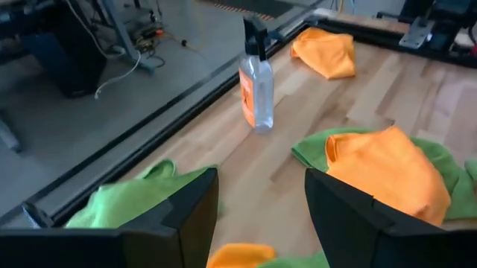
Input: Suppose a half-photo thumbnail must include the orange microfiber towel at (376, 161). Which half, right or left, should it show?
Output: right
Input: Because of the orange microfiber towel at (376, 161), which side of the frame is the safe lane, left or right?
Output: left
